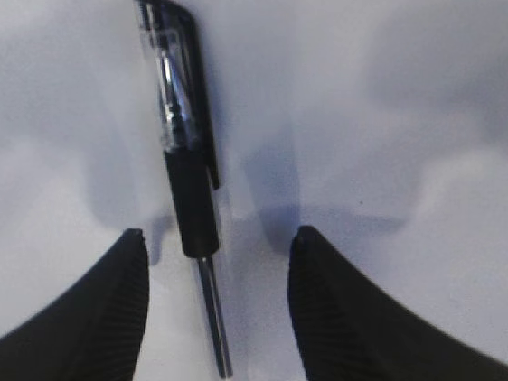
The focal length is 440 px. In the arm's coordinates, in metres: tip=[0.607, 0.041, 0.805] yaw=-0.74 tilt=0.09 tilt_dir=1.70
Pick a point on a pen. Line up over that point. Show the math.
Pen: pixel (187, 174)
Going straight down, the gripper lands at: (216, 240)
Error right in the picture ≈ -0.008 m
Error up in the picture ≈ 0.020 m
Picture right, in the arm's axes = (cos(yaw), sin(yaw)) = (cos(-0.74), sin(-0.74)) = (0.738, -0.674)
Picture up, in the arm's axes = (-sin(yaw), cos(yaw)) = (0.674, 0.738)
Move = error right × picture right + error up × picture up = -0.008 × (0.738, -0.674) + 0.020 × (0.674, 0.738) = (0.008, 0.020) m
Target = tip + move = (0.607, 0.041) + (0.008, 0.020) = (0.615, 0.061) m
Length of the move = √(0.008² + 0.020²) = 0.022 m
Lined up already (within 0.02 m)? 0.022 ≥ 0.02, so no
